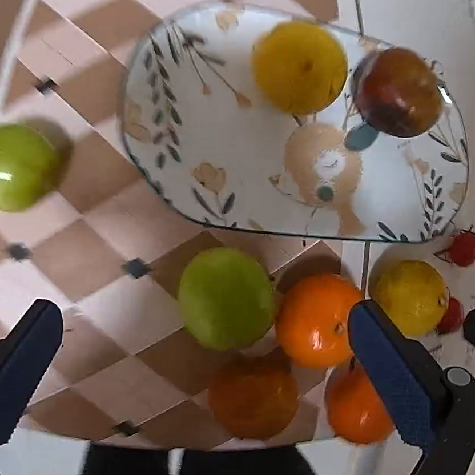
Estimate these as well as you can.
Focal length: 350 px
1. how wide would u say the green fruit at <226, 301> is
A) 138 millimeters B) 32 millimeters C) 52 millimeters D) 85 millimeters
C)
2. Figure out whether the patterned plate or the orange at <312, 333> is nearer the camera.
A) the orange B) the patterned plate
A)
